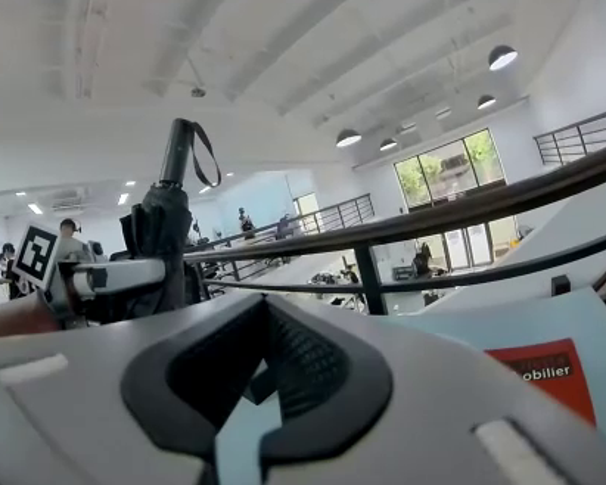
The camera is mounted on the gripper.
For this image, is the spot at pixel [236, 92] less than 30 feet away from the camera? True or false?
true
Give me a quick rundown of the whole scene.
A gripper with black textured fingers is in front of a light surface, with a folded black umbrella to the left and a red printed item to the right. Behind them, dark railings run across a large, bright indoor space with a white ceiling, hanging dome lamps and tall windows. A person and assorted equipment are visible in the background.
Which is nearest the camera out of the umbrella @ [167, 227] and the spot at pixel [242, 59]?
the umbrella @ [167, 227]
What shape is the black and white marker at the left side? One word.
Square
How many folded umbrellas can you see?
There is one folded umbrella.
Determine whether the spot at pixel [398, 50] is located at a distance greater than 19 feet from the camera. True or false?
false
